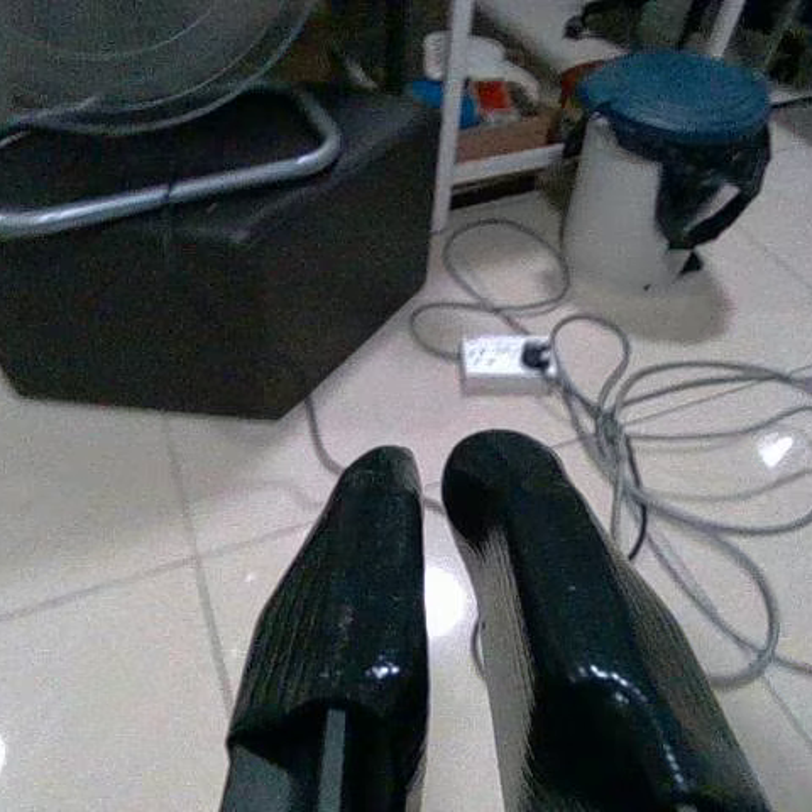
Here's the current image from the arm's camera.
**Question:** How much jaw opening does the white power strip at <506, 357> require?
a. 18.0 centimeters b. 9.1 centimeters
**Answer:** b. 9.1 centimeters

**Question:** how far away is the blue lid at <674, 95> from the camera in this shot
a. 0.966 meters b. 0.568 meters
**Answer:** a. 0.966 meters

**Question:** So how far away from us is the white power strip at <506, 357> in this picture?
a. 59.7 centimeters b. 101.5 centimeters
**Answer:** b. 101.5 centimeters

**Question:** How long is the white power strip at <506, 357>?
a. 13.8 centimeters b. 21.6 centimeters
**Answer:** a. 13.8 centimeters

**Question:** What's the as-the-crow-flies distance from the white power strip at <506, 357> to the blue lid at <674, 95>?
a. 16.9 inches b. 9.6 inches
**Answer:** a. 16.9 inches

